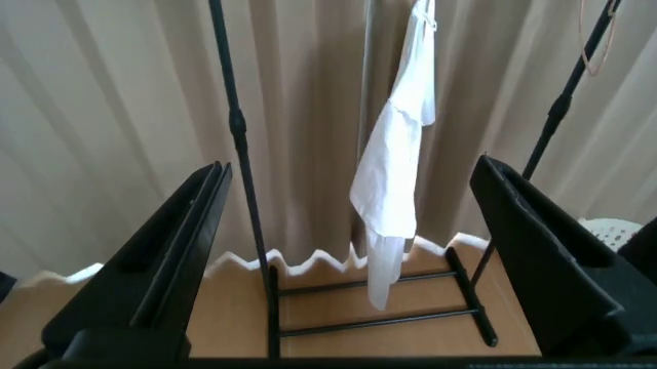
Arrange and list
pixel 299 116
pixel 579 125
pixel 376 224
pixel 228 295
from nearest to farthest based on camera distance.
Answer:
pixel 376 224, pixel 299 116, pixel 579 125, pixel 228 295

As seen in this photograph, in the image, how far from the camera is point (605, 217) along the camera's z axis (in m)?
1.471

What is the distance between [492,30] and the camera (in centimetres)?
84.9

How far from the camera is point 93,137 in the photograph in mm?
941

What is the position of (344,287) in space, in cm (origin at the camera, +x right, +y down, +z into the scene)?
(7.3, 41.4, 132.4)

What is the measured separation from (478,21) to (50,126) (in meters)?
1.164

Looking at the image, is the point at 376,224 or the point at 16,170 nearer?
the point at 376,224

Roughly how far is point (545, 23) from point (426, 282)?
964 millimetres

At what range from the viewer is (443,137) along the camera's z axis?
109.7cm

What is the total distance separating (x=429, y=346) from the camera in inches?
45.47

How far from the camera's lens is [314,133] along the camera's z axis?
3.280ft

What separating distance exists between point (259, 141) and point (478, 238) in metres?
1.058

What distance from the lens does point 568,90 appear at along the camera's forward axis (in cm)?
72.5

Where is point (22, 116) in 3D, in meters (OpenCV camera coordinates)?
(-0.797, -0.174, 0.871)

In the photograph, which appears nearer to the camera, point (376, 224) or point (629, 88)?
point (376, 224)

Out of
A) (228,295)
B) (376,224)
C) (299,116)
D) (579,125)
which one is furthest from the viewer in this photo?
(228,295)

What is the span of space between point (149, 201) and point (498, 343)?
1295 millimetres

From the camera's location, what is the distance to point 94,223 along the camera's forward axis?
46.43 inches

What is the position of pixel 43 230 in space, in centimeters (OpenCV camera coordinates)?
(-99.7, 16.8, 117.1)

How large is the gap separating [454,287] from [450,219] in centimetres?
27.0

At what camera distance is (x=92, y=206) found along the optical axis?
1124mm

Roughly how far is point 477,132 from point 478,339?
724mm

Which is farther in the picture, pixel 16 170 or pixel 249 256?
pixel 249 256
